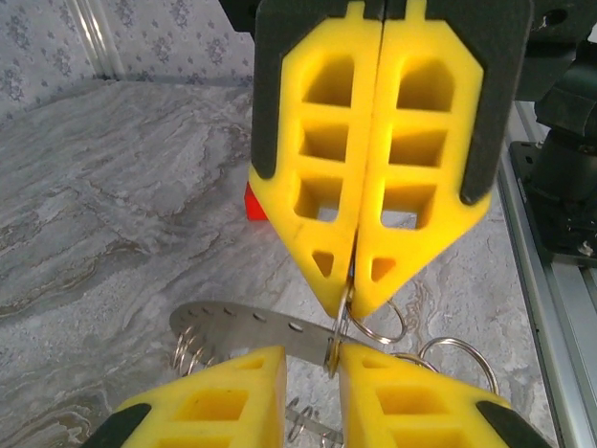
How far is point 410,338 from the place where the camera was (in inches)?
10.62

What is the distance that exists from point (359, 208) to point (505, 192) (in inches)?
15.00

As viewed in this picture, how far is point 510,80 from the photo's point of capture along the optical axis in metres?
0.068

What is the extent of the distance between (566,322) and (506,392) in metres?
0.085

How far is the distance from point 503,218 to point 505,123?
0.337 meters

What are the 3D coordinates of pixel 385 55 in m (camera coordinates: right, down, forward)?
(0.017, -0.033, 0.072)

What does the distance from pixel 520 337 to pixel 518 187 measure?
0.195 metres

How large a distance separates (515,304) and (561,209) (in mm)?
133

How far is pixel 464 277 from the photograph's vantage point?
310 mm

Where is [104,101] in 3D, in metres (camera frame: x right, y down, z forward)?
(-0.323, -0.203, 0.627)

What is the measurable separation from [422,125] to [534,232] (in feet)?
1.092

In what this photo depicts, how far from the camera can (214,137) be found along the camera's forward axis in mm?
513

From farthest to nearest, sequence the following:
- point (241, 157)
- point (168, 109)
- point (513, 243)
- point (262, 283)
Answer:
point (168, 109) → point (241, 157) → point (513, 243) → point (262, 283)

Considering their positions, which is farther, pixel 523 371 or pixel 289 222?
pixel 523 371

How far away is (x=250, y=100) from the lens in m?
0.603

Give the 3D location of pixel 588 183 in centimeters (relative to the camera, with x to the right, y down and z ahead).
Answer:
(26.8, -3.8, 33.8)

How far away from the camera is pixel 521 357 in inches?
9.99

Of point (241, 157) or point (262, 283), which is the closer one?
point (262, 283)

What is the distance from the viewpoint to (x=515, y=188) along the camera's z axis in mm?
397

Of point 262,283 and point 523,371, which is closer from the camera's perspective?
point 523,371

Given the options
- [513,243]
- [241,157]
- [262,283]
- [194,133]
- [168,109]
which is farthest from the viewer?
[168,109]

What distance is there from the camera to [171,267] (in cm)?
33.4

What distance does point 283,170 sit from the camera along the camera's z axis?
3.18 inches
